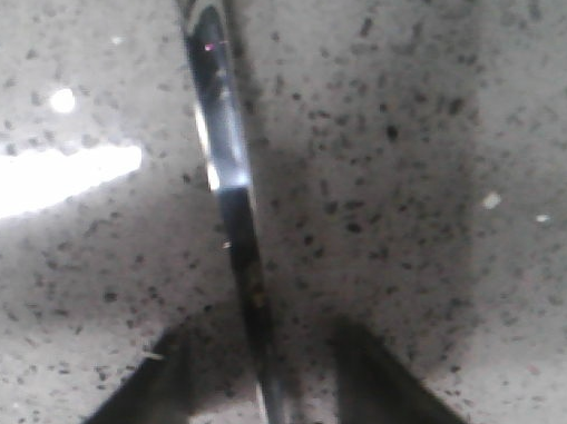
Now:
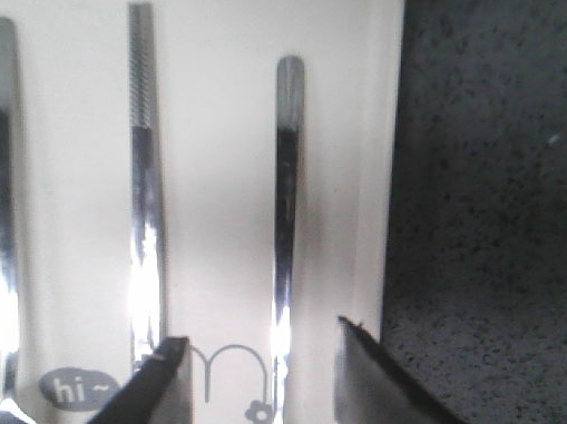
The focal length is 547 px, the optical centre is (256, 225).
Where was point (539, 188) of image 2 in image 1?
out of view
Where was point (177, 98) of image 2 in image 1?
out of view
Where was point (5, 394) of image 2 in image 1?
out of view
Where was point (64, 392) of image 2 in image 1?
out of view
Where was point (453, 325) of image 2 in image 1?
out of view
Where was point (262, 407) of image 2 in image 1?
out of view
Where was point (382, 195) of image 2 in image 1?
out of view
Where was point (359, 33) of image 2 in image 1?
out of view
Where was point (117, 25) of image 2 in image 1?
out of view
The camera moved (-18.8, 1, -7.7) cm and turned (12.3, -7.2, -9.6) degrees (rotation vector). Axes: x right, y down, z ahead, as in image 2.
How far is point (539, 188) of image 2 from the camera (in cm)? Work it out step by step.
In image 1: out of view, so can't triangulate
Estimated depth ≈ 19.1 cm
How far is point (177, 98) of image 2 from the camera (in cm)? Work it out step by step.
In image 1: out of view, so can't triangulate
Estimated depth ≈ 19.4 cm
